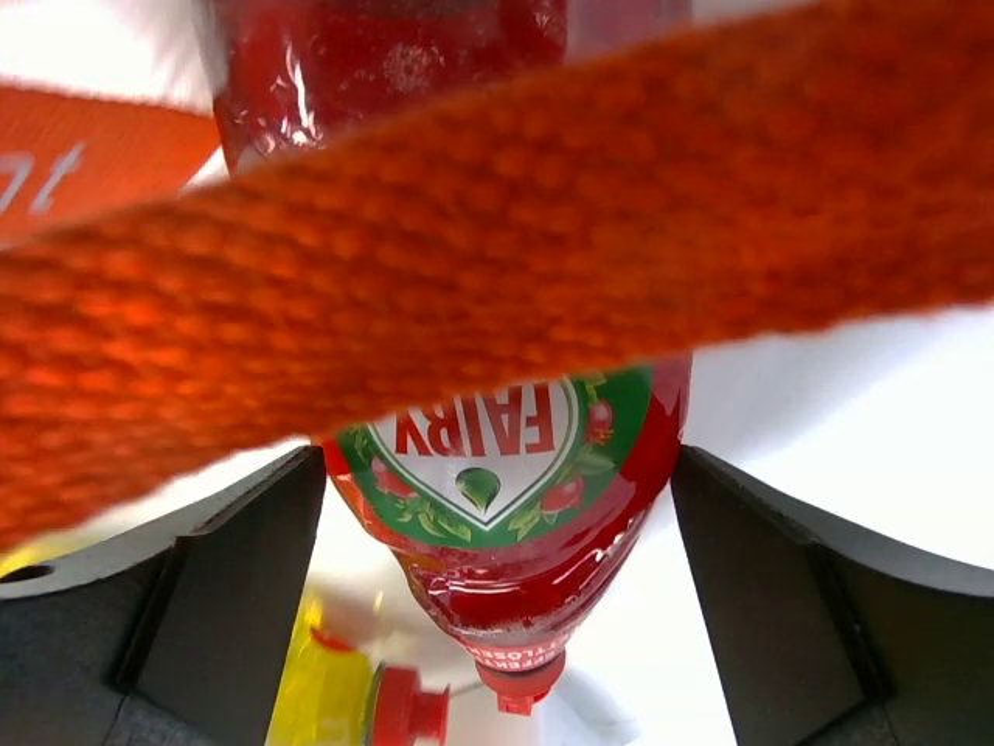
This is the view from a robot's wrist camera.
[INFO] tool tip to the red bottle at pixel (497,496): 31 millimetres
